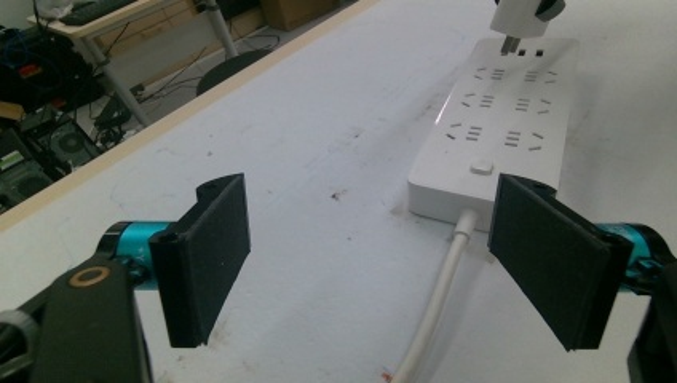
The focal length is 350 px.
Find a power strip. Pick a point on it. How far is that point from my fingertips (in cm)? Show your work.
Where the fingertips would meet: pixel (370, 211), depth: about 11.2 cm
Power strip: pixel (498, 131), depth: about 23.9 cm
Ahead = object depth - fingertip depth = 23.9 - 11.2 = 12.7 cm
Right of the fingertips: about 10.2 cm
Down from the fingertips: about -4.7 cm
Straight-line distance = sqrt(ahead^2 + right^2 + down^2) = sqrt(12.7^2 + 10.2^2 + (-4.7)^2) = 17.0 cm
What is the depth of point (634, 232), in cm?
7.6
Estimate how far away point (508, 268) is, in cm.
9.6
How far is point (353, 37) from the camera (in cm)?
48.9
